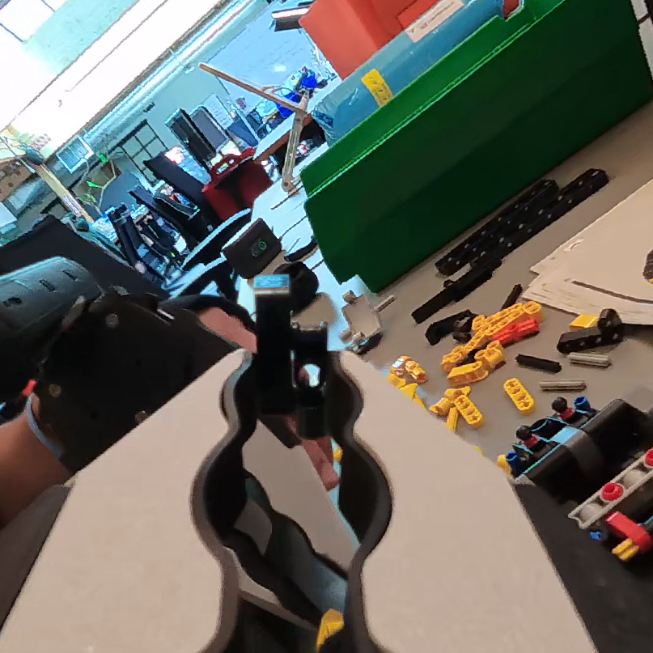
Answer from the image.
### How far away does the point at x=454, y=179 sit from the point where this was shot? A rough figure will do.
Around 56cm.

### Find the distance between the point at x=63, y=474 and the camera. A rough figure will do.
Around 41cm.

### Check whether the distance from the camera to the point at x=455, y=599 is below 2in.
Nope.

